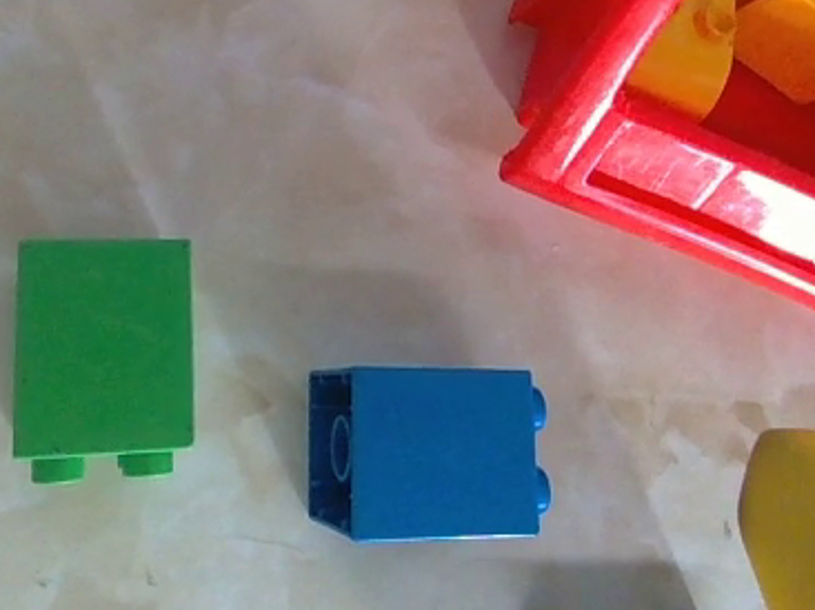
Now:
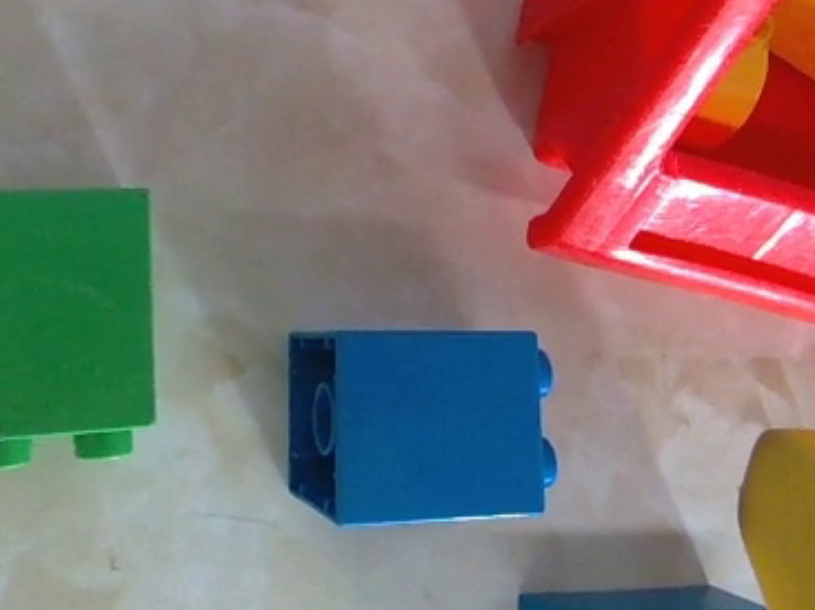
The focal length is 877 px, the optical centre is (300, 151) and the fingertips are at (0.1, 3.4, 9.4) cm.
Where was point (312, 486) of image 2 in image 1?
[330, 510]
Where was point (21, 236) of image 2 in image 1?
[80, 279]
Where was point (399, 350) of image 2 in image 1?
[408, 384]
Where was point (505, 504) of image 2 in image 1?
[503, 525]
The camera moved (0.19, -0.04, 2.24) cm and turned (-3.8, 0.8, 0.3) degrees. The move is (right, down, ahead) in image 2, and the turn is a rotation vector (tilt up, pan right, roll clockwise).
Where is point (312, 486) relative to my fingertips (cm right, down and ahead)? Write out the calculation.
In image 1: (330, 510)
Lens distortion: small
With the camera's turn undone = (330, 510) rotated by (3.8, -0.8, -0.3) degrees = (319, 444)
Shift in y = 444 - 486 = -42 px
Pixels from centre = 444 - 151 = 293 px
Depth = (focal length × move down - pixels from centre × move ahead) / shift = (877 × (-0.04) - 293 × 2.24) / (-42) = (-35.08 - 656.32) / (-42) = -691.4 / (-42) = 16.5 cm
Right of the camera = (x - centre x) × depth / focal length = (312 - 300) × 16.5 / 877 = 0.2 cm
Down from the camera = (y - centre y) × depth / focal length = (486 - 151) × 16.5 / 877 = 6.3 cm
From the fingertips = (right, down, depth) - fingertips = (0.2, 6.3, 16.5) - (0.1, 3.4, 9.4) = (0.1, 2.9, 7.1) cm
Would closing now pinch that exact spot? no
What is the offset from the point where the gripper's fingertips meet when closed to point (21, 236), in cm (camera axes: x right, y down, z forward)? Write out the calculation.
In image 1: (80, 279)
Lens distortion: small
With the camera's turn undone = (80, 279) rotated by (3.8, -0.8, -0.3) degrees = (69, 222)
Shift in x = 69 - 21 = 48 px
Pixels from centre = 69 - 300 = -231 px
Depth = (focal length × move right - pixels from centre × move ahead) / shift = (877 × 0.19 - (-231) × 2.24) / 48 = (166.63 - (-517.44)) / 48 = 684.07 / 48 = 14.3 cm
Right of the camera = (x - centre x) × depth / focal length = (21 - 300) × 14.3 / 877 = -4.5 cm
Down from the camera = (y - centre y) × depth / focal length = (236 - 151) × 14.3 / 877 = 1.4 cm
From the fingertips = (right, down, depth) - fingertips = (-4.5, 1.4, 14.3) - (0.1, 3.4, 9.4) = (-4.6, -2.0, 4.9) cm
Would closing now pinch that exact spot? no
